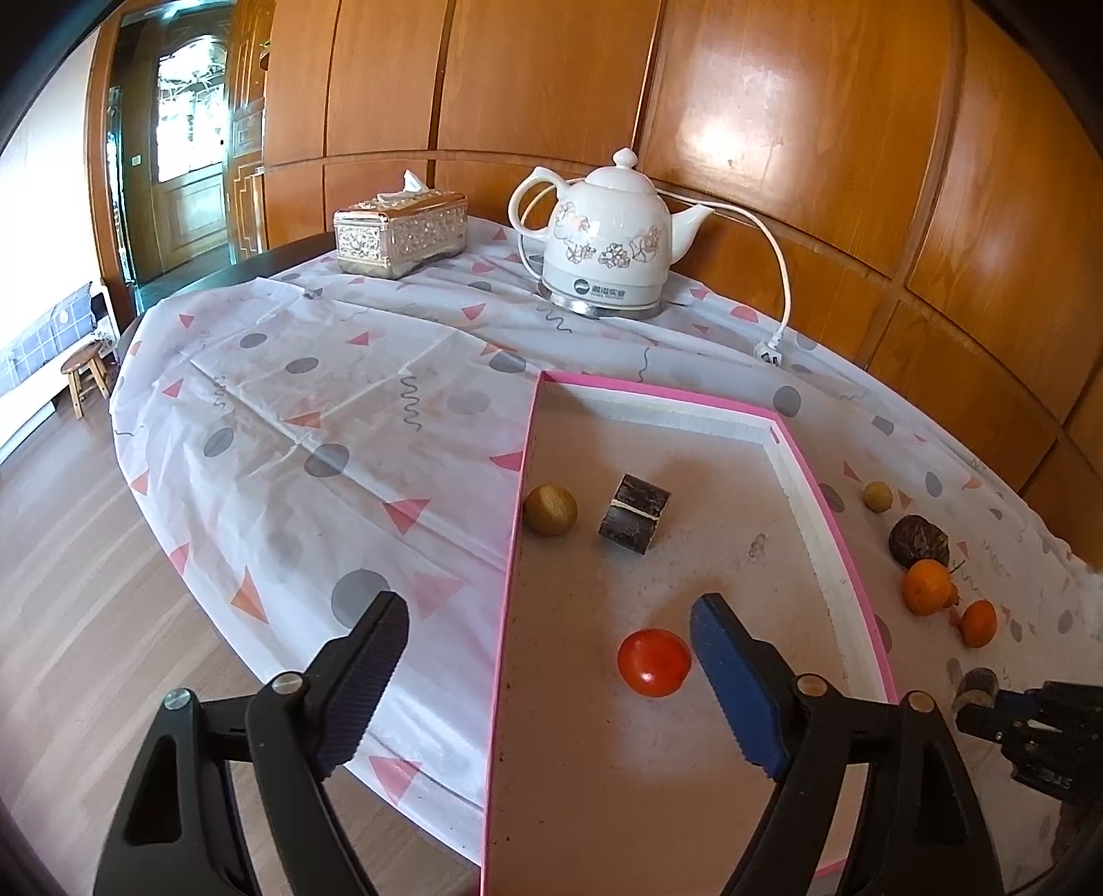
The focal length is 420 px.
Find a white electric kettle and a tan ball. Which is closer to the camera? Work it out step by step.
White electric kettle: at (611, 238), depth ≈ 38.1 cm
Tan ball: at (549, 505), depth ≈ 20.3 cm
Depths: 20.3 < 38.1
Answer: tan ball
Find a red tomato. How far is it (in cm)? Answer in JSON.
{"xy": [653, 657], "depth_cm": 15.4}
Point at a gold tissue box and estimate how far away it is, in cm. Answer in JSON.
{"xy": [388, 234], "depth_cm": 43.3}
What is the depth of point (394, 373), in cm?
31.6
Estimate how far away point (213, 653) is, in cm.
16.7
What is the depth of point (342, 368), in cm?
31.5
